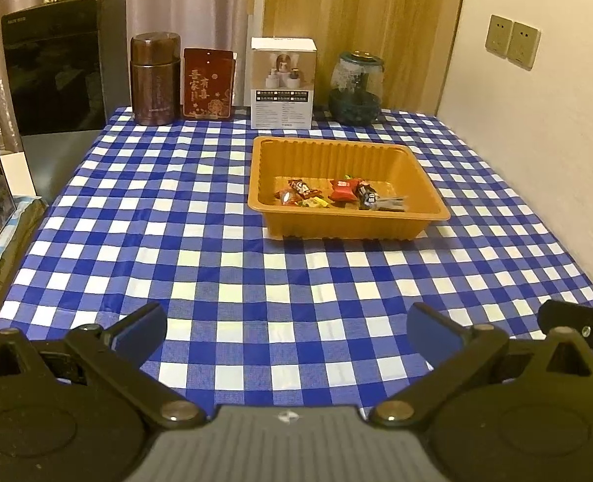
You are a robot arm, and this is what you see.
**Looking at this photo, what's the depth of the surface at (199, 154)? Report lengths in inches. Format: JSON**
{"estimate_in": 25.7}

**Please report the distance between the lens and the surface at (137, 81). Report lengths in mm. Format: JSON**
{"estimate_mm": 669}

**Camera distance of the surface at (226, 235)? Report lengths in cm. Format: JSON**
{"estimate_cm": 49.4}

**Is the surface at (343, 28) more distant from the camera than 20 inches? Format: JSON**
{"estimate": true}

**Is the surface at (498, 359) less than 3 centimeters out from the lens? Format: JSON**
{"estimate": false}

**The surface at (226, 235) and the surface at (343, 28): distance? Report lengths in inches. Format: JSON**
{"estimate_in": 23.7}

